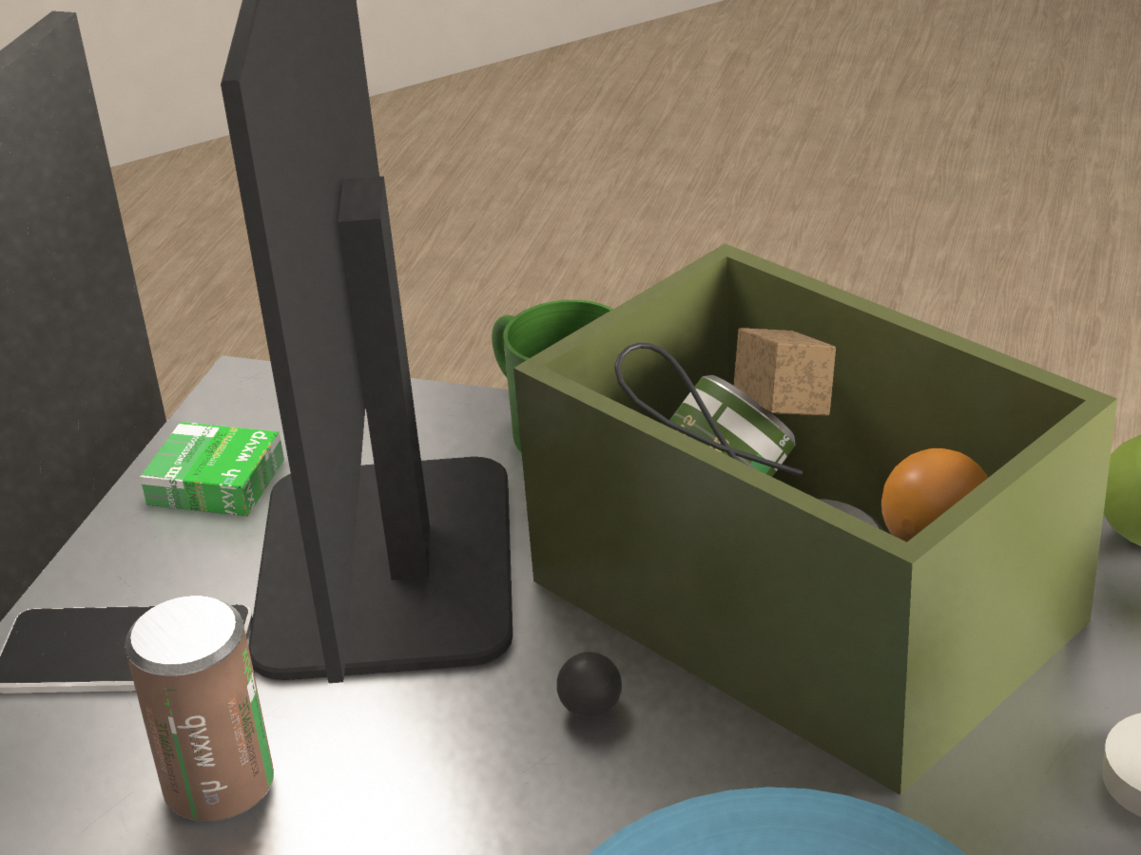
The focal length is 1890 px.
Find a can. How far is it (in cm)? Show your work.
Location: (201, 708)
Endpoints: (174, 598), (229, 817)
Span in pixels = √((229 - 174)² + (817 - 598)²) = 226 px
Real span ≈ 13.2 cm
Depth = focal length · real span / span in pixels = 1890 · 13.2 / 226 = 110.4 cm
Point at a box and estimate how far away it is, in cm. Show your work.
Location: (212, 468)
Endpoints: (151, 462), (274, 474)
Span in pixels = √((274 - 151)² + (474 - 462)²) = 124 px
Real span ≈ 8.8 cm
Depth = focal length · real span / span in pixels = 1890 · 8.8 / 124 = 134.1 cm
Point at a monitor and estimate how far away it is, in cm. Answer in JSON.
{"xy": [342, 370], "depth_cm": 108.8}
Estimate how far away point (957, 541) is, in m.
1.018
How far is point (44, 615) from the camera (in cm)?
125.6
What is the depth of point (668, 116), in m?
3.996
